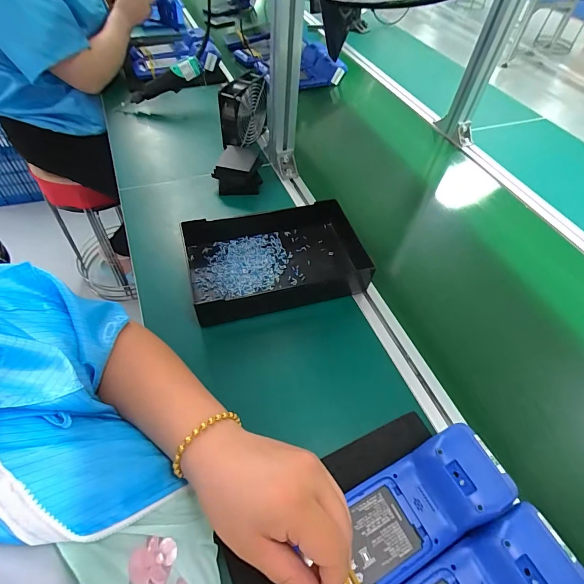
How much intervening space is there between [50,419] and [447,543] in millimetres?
354

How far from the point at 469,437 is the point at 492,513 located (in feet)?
0.213

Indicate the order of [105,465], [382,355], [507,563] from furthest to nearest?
[382,355] > [507,563] > [105,465]

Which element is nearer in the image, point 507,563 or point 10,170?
point 507,563

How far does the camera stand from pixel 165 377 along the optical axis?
32.4 cm

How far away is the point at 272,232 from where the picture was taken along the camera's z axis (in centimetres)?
59.4

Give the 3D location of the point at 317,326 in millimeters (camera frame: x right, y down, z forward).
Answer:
(36, 48, 510)

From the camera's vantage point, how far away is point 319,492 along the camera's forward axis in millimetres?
238

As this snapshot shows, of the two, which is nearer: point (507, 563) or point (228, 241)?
point (507, 563)

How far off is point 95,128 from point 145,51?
244 mm

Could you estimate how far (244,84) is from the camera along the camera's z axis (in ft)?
2.266

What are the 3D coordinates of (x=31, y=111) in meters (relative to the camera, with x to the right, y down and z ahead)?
(-0.597, -0.413, 0.823)

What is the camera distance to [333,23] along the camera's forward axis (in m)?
0.409

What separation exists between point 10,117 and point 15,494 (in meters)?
0.966

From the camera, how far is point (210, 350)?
489 millimetres

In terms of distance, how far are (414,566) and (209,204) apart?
589mm

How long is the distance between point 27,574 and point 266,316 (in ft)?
1.151

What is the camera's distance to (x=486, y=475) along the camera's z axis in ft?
1.121

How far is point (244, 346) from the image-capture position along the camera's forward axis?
1.599 feet

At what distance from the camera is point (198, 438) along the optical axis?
0.279 m

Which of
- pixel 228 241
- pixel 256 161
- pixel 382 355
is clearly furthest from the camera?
pixel 256 161

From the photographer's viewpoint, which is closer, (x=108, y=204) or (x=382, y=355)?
(x=382, y=355)

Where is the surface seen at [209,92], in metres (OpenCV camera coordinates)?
(-0.194, -0.472, 0.851)
